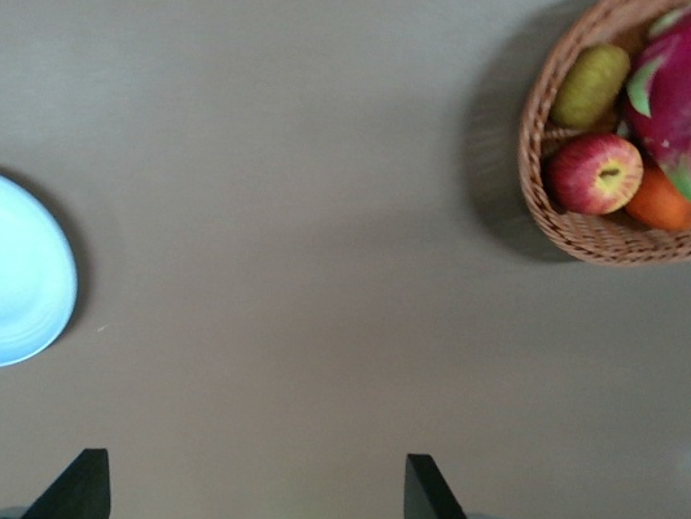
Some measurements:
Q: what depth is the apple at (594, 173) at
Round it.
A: 17 inches
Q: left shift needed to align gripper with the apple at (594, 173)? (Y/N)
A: N
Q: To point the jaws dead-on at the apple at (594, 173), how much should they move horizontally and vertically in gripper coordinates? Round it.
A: 11 inches to the right / 6 inches up
